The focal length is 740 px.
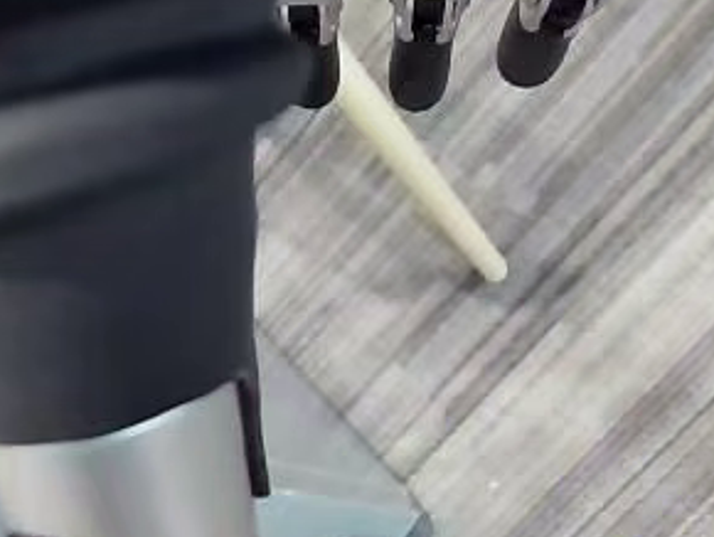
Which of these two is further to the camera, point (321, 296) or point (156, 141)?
point (321, 296)

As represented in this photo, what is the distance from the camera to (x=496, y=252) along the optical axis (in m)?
0.69

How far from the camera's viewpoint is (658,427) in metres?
0.61

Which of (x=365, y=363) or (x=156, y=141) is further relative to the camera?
(x=365, y=363)

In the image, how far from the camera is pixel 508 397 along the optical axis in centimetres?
66.8

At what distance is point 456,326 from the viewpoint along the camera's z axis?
0.71m

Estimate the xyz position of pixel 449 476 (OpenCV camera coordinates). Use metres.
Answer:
(0.082, 0.187, 0.670)

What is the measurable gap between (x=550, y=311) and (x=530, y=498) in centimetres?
16.3

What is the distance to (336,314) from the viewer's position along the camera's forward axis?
789mm

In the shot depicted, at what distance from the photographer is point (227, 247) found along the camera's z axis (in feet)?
0.18

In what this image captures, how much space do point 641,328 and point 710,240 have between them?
0.298 feet

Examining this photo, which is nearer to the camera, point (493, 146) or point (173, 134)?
point (173, 134)

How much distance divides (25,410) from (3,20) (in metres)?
0.03

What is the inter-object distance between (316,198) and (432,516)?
1.248ft

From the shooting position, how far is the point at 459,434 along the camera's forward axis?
67.9 cm

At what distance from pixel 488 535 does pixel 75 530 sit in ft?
2.09

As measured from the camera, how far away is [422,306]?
2.417ft

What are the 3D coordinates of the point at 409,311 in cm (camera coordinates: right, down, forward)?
(5.2, 4.3, 74.2)

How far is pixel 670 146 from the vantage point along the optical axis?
67.1 centimetres

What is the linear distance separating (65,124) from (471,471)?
0.66 m

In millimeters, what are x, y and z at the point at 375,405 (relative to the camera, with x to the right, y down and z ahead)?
(17, 134, 727)
